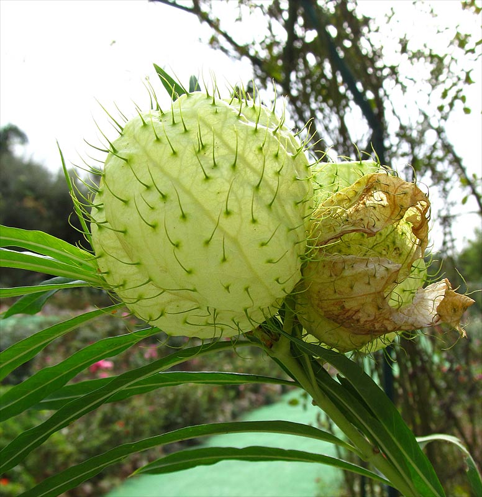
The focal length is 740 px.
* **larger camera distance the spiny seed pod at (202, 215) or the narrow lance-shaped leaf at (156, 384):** the narrow lance-shaped leaf
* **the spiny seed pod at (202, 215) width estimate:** 0.059 m
